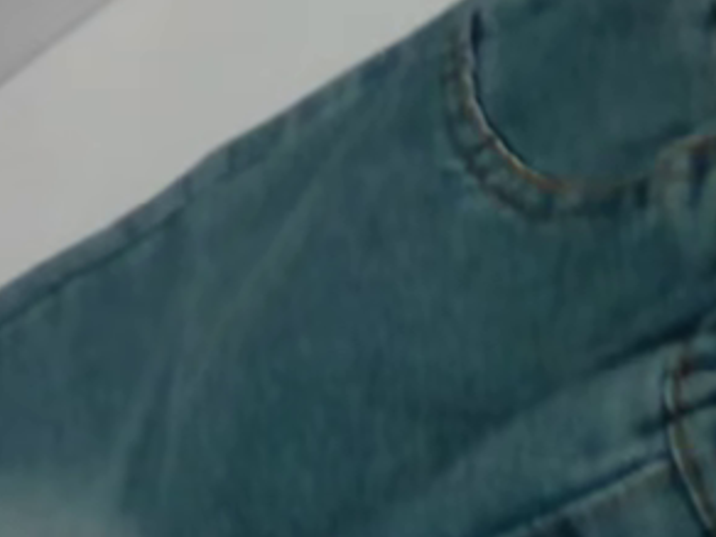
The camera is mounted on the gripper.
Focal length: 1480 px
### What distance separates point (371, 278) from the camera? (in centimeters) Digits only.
34.7

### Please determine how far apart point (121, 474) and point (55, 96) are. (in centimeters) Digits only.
18.0

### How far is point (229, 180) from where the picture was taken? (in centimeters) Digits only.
40.9

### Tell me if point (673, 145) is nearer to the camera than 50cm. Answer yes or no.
Yes

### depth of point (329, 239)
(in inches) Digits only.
14.3

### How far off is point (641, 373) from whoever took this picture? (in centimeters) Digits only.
24.9

